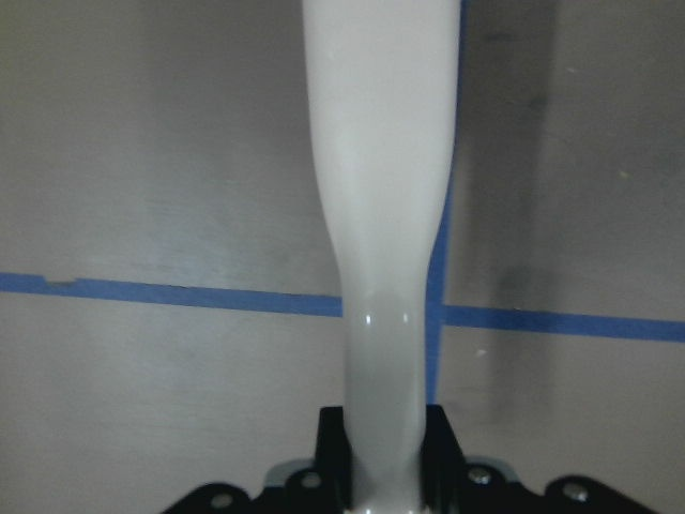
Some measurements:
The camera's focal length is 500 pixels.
- Distance of the spot at pixel x=552, y=220 from the lens? Answer in centimetres. Answer in a sentence.
- From the viewpoint of this photo, the spot at pixel x=552, y=220 is 21.5 centimetres away.
- Does the spot at pixel x=421, y=167 lie farther from the camera than the spot at pixel x=172, y=63? Return a boolean.
- false
- Give the 3D distance separating the spot at pixel x=421, y=167 and the spot at pixel x=298, y=218. Answer in centimetres. Answer in a sentence.
- The 3D distance between the spot at pixel x=421, y=167 and the spot at pixel x=298, y=218 comes to 10.1 centimetres.
